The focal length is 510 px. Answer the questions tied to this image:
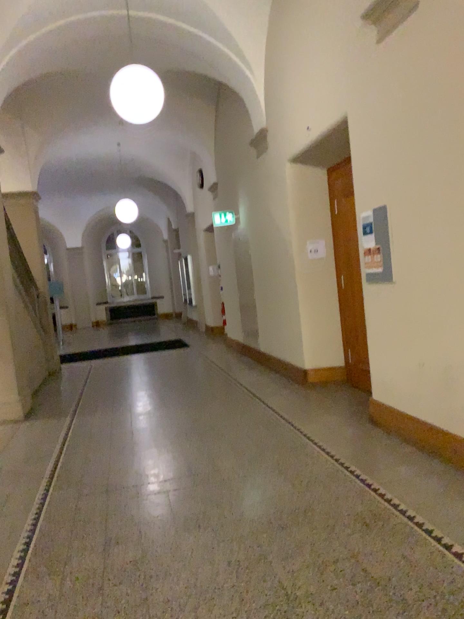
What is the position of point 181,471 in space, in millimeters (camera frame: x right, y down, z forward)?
(-364, 1237, 3760)

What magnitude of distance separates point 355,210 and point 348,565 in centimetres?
287

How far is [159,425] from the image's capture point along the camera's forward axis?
4.86m

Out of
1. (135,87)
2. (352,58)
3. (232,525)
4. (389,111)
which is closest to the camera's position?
(232,525)

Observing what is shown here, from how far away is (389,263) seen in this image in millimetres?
4035

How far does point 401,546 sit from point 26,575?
1.89m

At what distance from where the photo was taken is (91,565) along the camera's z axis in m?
2.63

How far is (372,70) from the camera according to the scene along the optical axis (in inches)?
153

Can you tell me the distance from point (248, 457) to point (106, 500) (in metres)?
1.10

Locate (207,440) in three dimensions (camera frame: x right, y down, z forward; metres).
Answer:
(-0.20, 1.17, 4.38)

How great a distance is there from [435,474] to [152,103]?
13.0 ft

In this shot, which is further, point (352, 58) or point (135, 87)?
point (135, 87)

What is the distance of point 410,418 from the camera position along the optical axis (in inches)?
154

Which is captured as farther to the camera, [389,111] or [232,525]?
[389,111]

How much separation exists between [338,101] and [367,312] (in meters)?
1.83

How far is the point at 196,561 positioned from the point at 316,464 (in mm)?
1339

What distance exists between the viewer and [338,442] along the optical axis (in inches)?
158

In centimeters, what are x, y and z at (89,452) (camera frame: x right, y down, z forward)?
(-119, 126, 433)

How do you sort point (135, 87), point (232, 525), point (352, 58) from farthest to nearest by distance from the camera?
point (135, 87) > point (352, 58) > point (232, 525)

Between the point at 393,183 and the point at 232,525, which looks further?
the point at 393,183

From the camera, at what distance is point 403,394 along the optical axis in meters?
4.02

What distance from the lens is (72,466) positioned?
4.04m

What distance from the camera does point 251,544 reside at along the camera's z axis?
8.81ft
